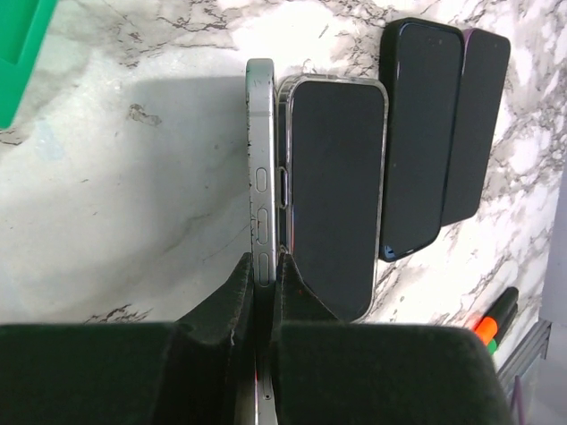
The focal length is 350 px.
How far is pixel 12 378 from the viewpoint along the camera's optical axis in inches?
1.24

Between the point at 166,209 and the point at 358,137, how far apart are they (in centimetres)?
10.9

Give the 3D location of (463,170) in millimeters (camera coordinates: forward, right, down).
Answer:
(278, 144, -34)

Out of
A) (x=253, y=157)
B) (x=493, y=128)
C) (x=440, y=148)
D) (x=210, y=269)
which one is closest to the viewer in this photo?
(x=253, y=157)

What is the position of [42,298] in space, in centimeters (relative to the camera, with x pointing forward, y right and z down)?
(12.5, -8.7, 3.1)

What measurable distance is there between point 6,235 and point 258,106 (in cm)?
9.4

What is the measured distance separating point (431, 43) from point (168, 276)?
0.202 m

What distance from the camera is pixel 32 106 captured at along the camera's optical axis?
112 millimetres

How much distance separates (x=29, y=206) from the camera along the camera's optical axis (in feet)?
0.384

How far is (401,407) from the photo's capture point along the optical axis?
0.098ft

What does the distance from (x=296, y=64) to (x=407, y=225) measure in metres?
0.136

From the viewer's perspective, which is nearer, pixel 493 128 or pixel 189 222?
pixel 189 222

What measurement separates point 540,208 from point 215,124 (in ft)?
1.562

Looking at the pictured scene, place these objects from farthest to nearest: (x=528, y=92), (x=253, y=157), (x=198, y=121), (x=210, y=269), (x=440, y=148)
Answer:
(x=528, y=92) > (x=440, y=148) > (x=210, y=269) > (x=198, y=121) > (x=253, y=157)

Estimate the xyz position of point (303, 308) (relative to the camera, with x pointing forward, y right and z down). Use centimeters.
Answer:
(8.7, 0.5, 2.4)

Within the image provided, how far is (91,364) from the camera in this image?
3.2 centimetres

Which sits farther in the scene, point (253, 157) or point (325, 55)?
point (325, 55)

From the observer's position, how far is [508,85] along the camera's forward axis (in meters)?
0.315

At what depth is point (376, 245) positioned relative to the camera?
226 millimetres

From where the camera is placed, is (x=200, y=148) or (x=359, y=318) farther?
(x=359, y=318)

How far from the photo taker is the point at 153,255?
0.484 ft

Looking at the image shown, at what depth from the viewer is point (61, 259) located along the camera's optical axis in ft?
0.415

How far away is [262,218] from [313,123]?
83mm
